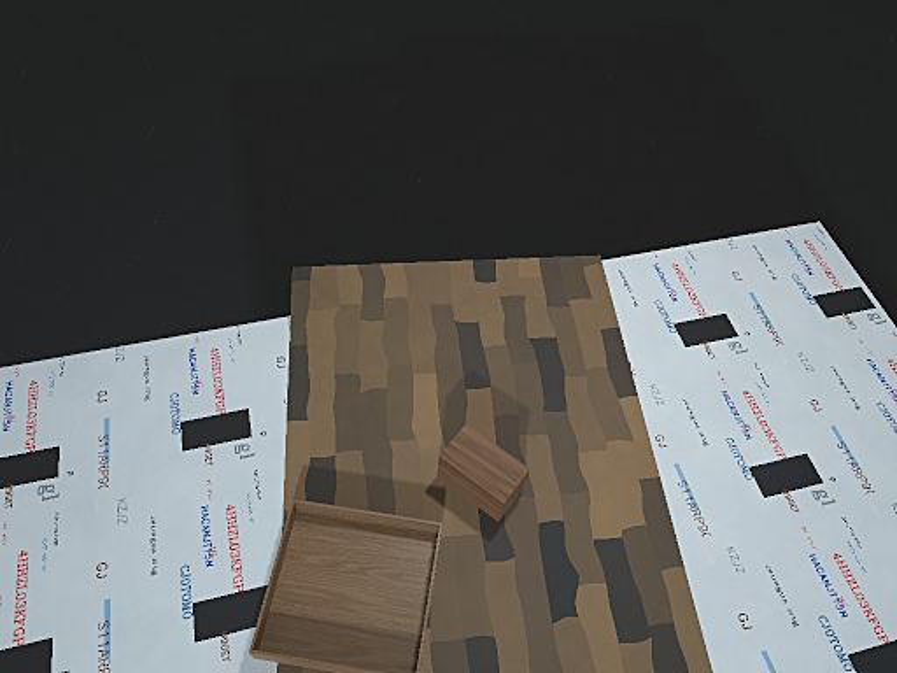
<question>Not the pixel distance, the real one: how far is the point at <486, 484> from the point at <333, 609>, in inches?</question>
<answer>6.5 inches</answer>
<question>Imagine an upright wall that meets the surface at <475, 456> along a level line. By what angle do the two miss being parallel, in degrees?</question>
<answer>90°</answer>
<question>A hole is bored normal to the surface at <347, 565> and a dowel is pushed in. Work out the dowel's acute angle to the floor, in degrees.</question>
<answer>90°</answer>
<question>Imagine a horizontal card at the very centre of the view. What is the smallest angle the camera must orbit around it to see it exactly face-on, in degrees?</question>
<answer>34°</answer>
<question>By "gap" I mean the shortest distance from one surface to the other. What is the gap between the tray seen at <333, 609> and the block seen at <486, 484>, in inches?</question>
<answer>1.6 inches</answer>
